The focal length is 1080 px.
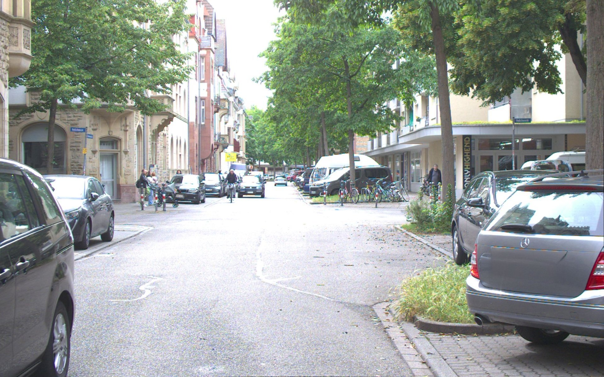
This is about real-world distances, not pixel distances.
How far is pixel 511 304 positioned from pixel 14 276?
12.2 ft

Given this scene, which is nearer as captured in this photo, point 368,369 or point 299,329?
point 368,369

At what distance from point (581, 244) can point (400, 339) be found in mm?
2492

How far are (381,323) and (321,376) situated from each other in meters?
2.84

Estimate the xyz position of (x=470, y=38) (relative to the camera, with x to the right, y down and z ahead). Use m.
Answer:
(5.59, -4.77, 35.31)

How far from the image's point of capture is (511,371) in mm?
8067

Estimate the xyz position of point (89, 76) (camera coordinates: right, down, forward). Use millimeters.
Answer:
(-7653, -3936, 39260)

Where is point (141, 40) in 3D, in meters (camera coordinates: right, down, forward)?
(-6.32, -5.71, 42.86)

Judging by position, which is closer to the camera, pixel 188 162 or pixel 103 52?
pixel 103 52

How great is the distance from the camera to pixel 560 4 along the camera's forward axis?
33.3 meters

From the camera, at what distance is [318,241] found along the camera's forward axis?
21955 mm

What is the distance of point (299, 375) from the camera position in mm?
7945

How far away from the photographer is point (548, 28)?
33.4m

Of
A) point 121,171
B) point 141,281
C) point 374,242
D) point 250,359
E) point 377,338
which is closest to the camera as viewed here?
point 250,359

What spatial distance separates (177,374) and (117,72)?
33.8 meters

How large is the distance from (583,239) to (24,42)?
22829 millimetres

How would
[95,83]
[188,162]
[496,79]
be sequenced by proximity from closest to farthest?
[496,79], [95,83], [188,162]

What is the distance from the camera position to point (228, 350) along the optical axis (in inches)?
354

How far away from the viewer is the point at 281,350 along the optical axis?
9096 mm

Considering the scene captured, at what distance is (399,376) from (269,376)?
3.15 ft

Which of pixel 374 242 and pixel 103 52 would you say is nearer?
pixel 374 242

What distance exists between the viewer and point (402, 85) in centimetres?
5075

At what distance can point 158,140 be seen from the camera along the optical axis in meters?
55.0
